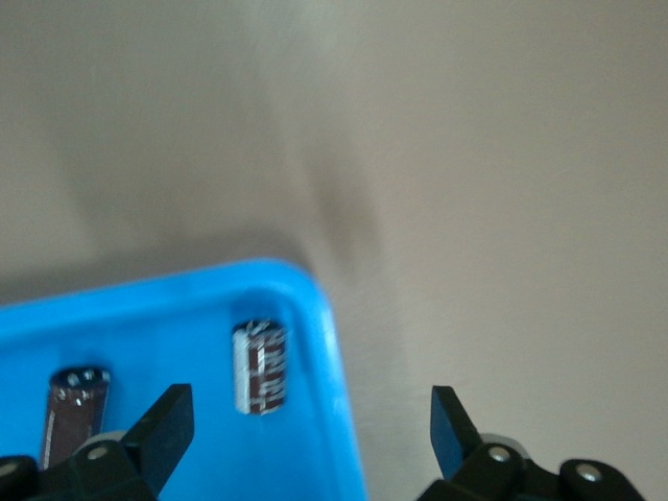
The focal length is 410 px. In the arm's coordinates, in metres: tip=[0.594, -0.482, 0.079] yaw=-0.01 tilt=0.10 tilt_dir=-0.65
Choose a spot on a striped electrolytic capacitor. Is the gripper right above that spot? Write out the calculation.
Striped electrolytic capacitor: pixel (262, 366)
Where the gripper would land: (309, 358)
Offset right in the picture ≈ -0.025 m
Offset up in the picture ≈ -0.001 m
Picture right, in the arm's axes = (cos(yaw), sin(yaw)) = (cos(-0.01), sin(-0.01)) = (1.000, -0.010)
Picture up, in the arm's axes = (-sin(yaw), cos(yaw)) = (0.010, 1.000)
Move = offset right · picture right + offset up · picture up = -0.025 · (1.000, -0.010) + (-0.001) · (0.010, 1.000) = (-0.025, -0.001) m
Target = tip + move = (0.594, -0.482) + (-0.025, -0.001) = (0.569, -0.483) m
Length of the move = √((-0.025)² + (-0.001)²) = 0.025 m
Lined up (within 0.02 m)? 0.025 ≥ 0.02, so no
